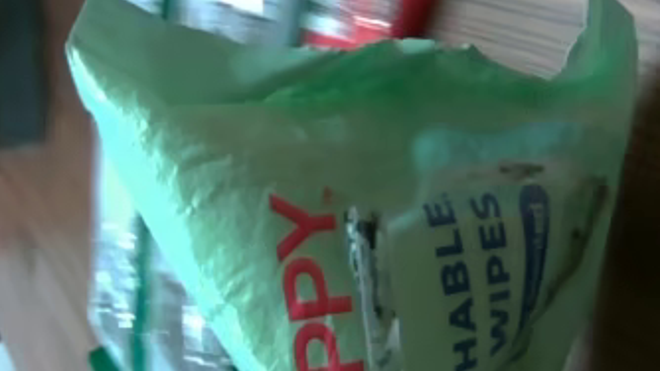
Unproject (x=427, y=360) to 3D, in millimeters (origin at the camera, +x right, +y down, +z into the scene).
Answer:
(11, 19, 68)

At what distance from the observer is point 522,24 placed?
0.406 ft

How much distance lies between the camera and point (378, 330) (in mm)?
67

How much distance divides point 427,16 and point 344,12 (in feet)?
0.07

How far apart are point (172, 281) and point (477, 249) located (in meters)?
0.17

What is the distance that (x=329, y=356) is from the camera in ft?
0.22

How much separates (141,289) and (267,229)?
19.8 centimetres

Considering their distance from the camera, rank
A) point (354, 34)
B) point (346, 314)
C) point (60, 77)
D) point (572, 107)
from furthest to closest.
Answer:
point (60, 77) → point (354, 34) → point (572, 107) → point (346, 314)

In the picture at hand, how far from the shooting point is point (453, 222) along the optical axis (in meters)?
0.07

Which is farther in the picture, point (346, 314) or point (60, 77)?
point (60, 77)

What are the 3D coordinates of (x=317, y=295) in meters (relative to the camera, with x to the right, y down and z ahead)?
(-0.001, 0.012, 0.069)

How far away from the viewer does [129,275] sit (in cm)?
26.5

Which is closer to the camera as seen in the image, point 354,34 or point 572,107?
point 572,107

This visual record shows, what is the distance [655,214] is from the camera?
0.10 m

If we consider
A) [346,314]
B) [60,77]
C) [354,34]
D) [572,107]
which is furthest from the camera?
[60,77]

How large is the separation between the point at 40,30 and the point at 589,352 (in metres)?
0.37

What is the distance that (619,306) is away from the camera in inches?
4.39

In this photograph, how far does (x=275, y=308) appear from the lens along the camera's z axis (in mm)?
70

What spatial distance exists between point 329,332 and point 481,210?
0.073 feet

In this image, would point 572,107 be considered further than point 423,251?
Yes

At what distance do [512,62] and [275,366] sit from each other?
8.4cm

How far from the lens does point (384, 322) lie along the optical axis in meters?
0.07

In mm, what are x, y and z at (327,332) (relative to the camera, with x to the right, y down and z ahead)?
(0, 16, 68)
